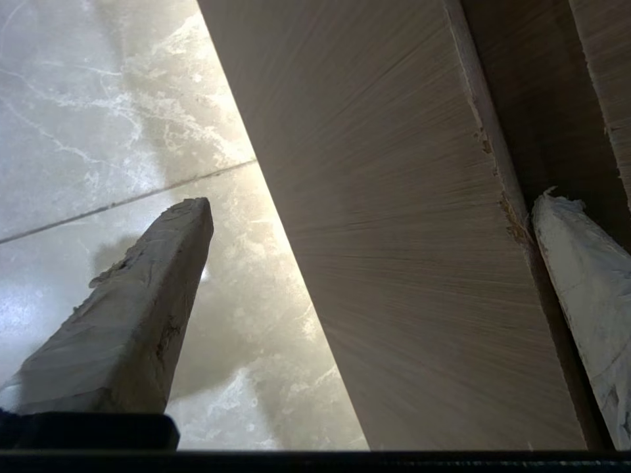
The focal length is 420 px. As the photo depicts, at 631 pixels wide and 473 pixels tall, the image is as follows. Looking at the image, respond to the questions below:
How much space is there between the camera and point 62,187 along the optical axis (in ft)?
1.661

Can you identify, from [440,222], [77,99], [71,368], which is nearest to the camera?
[71,368]

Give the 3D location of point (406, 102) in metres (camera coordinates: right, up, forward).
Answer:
(0.033, 0.047, 0.148)

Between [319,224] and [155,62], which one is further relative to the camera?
[155,62]

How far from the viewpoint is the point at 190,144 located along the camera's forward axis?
21.71 inches

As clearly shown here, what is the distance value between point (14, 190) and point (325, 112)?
44.4cm

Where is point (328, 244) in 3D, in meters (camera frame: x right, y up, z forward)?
(0.009, -0.005, 0.267)

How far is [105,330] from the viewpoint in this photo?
76 mm

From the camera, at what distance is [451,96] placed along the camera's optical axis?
0.419ft

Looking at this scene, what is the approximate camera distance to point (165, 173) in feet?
1.777

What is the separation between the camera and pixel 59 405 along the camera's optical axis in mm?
63

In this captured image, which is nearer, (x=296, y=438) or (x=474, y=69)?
(x=474, y=69)

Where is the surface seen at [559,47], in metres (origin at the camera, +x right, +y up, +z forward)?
(0.060, 0.046, 0.100)

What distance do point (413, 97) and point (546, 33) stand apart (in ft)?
0.159

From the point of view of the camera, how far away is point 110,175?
52.2cm

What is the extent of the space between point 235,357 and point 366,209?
1.365 feet

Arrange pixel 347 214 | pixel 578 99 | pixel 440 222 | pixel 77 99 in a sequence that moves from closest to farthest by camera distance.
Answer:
pixel 578 99 < pixel 440 222 < pixel 347 214 < pixel 77 99

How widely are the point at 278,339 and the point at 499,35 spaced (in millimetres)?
512

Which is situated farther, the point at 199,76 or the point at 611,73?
the point at 199,76

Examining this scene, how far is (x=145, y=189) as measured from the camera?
53.4 centimetres

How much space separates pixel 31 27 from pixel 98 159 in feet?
0.531

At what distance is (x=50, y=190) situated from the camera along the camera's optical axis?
503 millimetres

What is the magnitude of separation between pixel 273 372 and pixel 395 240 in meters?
0.436
